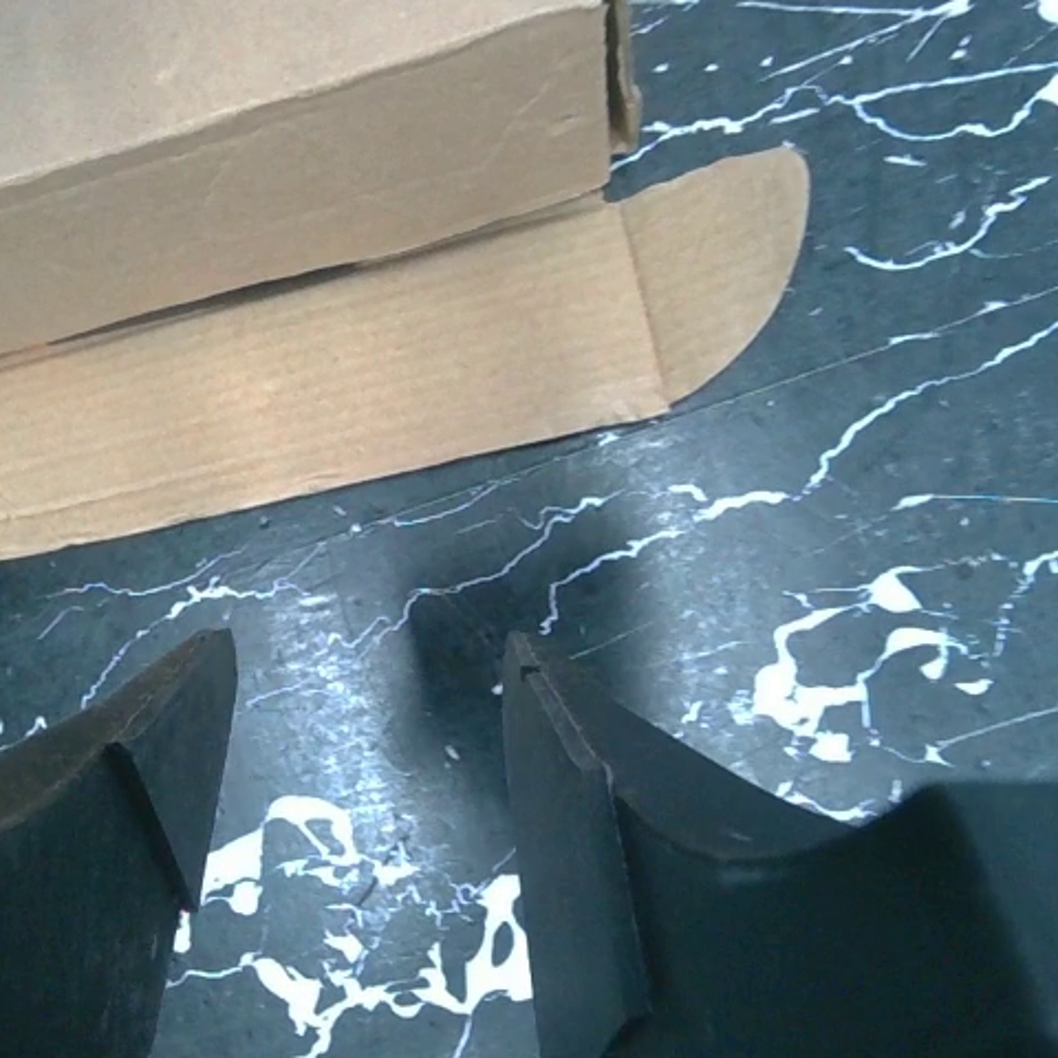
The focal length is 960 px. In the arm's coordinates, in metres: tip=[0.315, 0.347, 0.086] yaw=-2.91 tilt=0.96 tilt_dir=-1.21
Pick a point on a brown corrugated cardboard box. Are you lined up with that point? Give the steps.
Brown corrugated cardboard box: at (109, 159)
Going straight down, the gripper lands at: (426, 638)
Offset right in the image ≈ -0.046 m
Offset up in the image ≈ 0.085 m
Image right, in the arm's axes = (cos(yaw), sin(yaw)) = (cos(-2.91), sin(-2.91)) = (-0.973, -0.230)
Image up, in the arm's axes = (-sin(yaw), cos(yaw)) = (0.230, -0.973)
Move = offset right × image right + offset up × image up = -0.046 × (-0.973, -0.230) + 0.085 × (0.230, -0.973) = (0.064, -0.072) m
Target = tip + move = (0.315, 0.347) + (0.064, -0.072) = (0.379, 0.275) m
Distance to move = √(0.064² + (-0.072)²) = 0.096 m
Lined up (within 0.02 m)? 0.096 ≥ 0.02, so no
